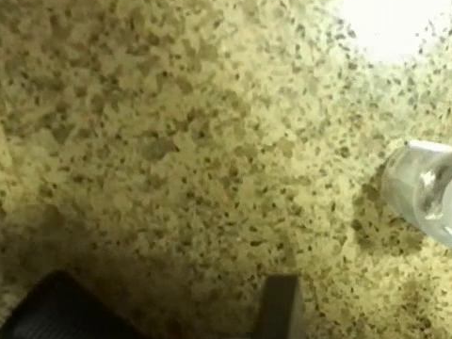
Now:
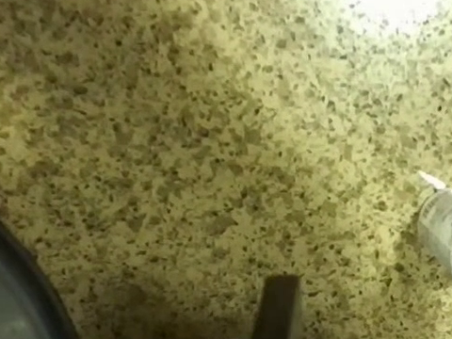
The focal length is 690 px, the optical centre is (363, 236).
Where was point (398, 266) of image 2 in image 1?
[355, 224]
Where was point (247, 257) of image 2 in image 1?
[185, 190]
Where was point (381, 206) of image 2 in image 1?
[344, 152]
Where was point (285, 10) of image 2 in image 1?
out of view
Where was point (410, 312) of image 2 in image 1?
[363, 278]
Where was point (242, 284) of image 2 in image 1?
[176, 221]
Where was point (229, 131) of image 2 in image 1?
[182, 43]
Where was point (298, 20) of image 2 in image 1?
out of view
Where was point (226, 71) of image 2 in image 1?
out of view
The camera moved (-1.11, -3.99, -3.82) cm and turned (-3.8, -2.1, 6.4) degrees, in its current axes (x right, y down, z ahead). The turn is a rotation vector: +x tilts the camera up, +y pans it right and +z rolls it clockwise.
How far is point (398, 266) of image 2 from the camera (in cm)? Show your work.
Same point in image 1: (355, 224)
Lens distortion: small
Corrected for the turn = (355, 224) rotated by (3.8, 2.1, -6.4) degrees = (376, 178)
Parallax in y = 178 - 266 = -88 px
Pixels from centre = 178 - 236 = -58 px
Depth = (focal length * move down - pixels from centre * move ahead) / parallax = (690 * (-3.99) - (-58) * (-3.82)) / (-88) = (-2753.1 - 221.56) / (-88) = -2974.66 / (-88) = 33.8 cm
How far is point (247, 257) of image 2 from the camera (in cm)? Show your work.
Same point in image 1: (185, 190)
Lens distortion: small
Corrected for the turn = (185, 190) rotated by (3.8, 2.1, -6.4) degrees = (204, 163)
Parallax in y = 163 - 257 = -94 px
Pixels from centre = 163 - 236 = -73 px
Depth = (focal length * move down - pixels from centre * move ahead) / parallax = (690 * (-3.99) - (-73) * (-3.82)) / (-94) = (-2753.1 - 278.86) / (-94) = -3031.96 / (-94) = 32.3 cm
